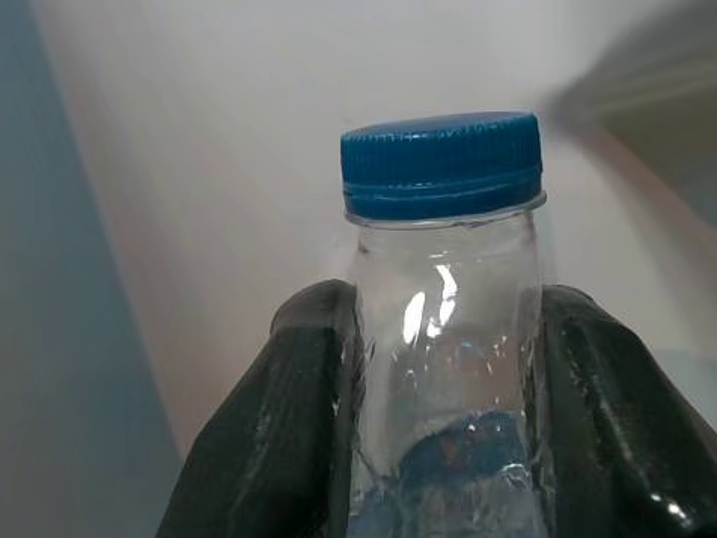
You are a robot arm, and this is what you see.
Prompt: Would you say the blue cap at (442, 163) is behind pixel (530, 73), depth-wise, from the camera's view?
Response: No.

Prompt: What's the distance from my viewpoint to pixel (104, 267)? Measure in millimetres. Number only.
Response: 117

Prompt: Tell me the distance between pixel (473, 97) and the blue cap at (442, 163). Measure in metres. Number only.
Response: 0.029

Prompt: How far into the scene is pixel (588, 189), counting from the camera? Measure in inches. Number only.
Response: 4.2

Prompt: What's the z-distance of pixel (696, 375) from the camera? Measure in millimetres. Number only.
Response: 119

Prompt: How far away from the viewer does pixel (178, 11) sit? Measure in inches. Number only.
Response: 4.0

